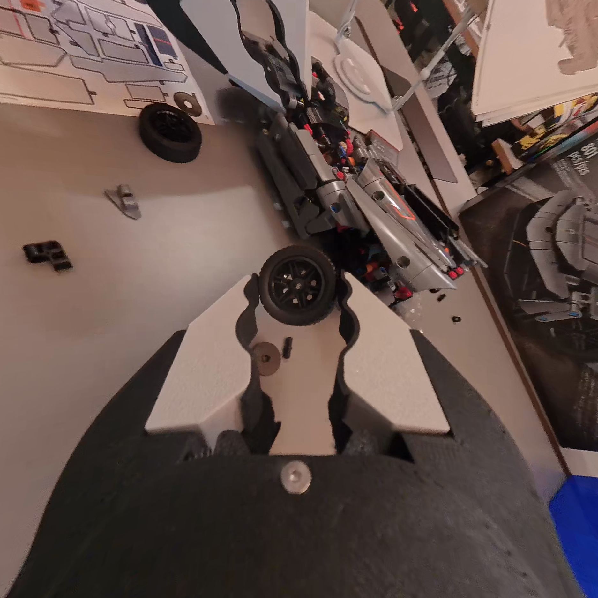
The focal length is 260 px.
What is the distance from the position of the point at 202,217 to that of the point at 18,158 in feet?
0.339

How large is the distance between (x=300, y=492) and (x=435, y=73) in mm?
3037

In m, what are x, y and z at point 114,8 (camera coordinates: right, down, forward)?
(-0.158, -0.249, 0.220)

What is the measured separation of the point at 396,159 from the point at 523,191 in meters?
0.189

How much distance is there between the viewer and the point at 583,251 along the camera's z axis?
0.328 m

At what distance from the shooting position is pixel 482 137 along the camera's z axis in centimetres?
151.0

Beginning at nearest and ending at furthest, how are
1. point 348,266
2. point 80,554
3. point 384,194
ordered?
point 80,554 → point 384,194 → point 348,266

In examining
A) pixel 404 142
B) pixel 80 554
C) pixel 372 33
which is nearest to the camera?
pixel 80 554

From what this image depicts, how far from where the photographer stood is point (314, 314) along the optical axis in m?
0.133

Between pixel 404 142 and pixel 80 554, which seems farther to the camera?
pixel 404 142

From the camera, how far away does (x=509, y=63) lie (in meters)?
0.256

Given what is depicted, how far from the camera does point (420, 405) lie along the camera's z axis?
0.220 feet

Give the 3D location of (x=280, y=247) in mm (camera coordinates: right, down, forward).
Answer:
(-17, -46, 227)

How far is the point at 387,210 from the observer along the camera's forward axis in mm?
190

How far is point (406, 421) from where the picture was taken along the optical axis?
63 millimetres

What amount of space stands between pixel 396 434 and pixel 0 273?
0.194 m

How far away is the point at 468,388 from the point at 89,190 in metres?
0.224

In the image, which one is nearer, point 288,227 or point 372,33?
point 288,227

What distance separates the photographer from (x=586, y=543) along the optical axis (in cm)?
23.6

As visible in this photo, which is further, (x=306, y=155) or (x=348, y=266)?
(x=348, y=266)

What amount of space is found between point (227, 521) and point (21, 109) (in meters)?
0.251

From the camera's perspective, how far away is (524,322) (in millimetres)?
386

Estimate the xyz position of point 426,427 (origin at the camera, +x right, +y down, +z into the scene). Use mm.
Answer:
(31, 31, 62)
